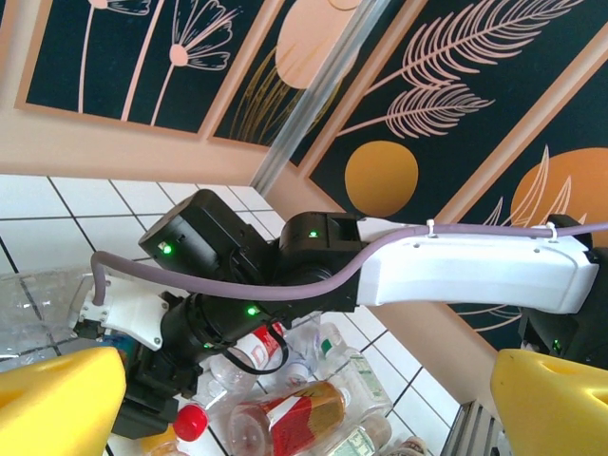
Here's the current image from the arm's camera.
Which object lies further away from the lens, the spot at pixel x=434, y=194 or the red label at x=266, y=347? Use a full sentence.
Answer:
Between the spot at pixel x=434, y=194 and the red label at x=266, y=347, the more distant from the lens is the spot at pixel x=434, y=194.
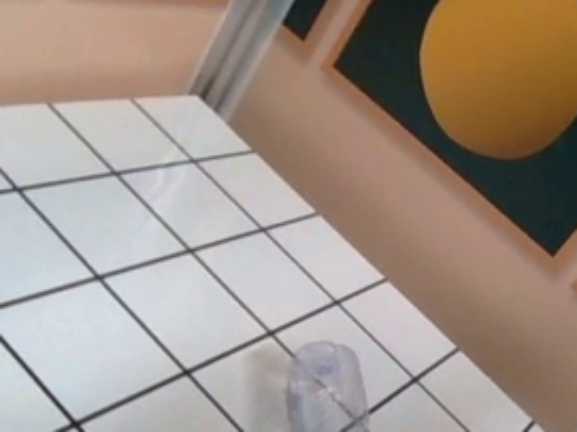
Which object lies further away from the lens, the spot at pixel x=175, y=90 or the spot at pixel x=84, y=109? Use a full sentence.
Answer:
Between the spot at pixel x=175, y=90 and the spot at pixel x=84, y=109, the more distant from the lens is the spot at pixel x=175, y=90.
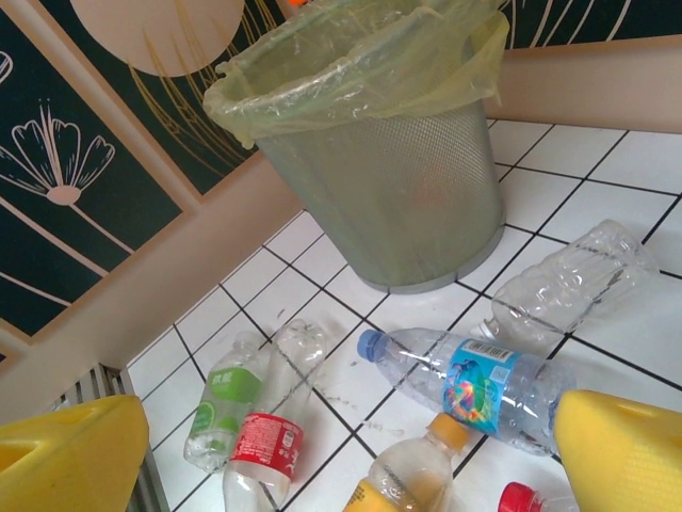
Which object lies further away from the lens, the blue-label bottle at x=480, y=385 or the spot at pixel x=359, y=256? Use a full sentence.
Answer:
Between the blue-label bottle at x=480, y=385 and the spot at pixel x=359, y=256, the more distant from the lens is the spot at pixel x=359, y=256.
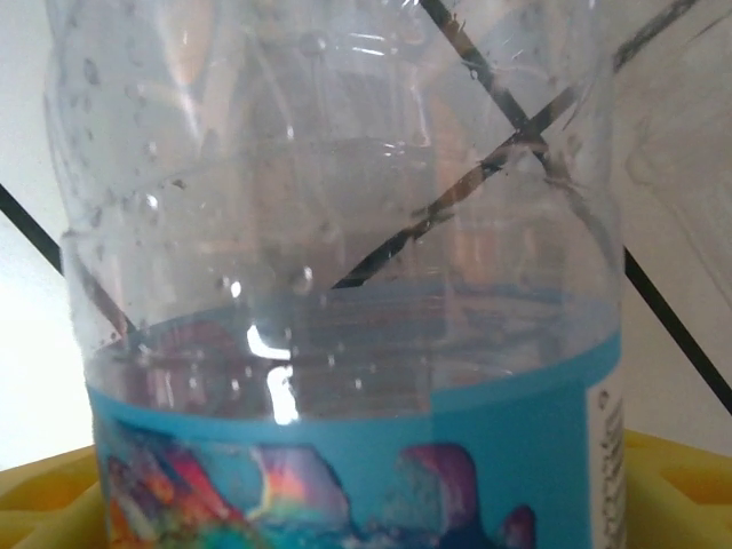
Which object lies further away from the lens, the spot at pixel x=138, y=204 or the spot at pixel x=71, y=493? Use a full sentence.
Answer:
Between the spot at pixel x=138, y=204 and the spot at pixel x=71, y=493, the more distant from the lens is the spot at pixel x=138, y=204.
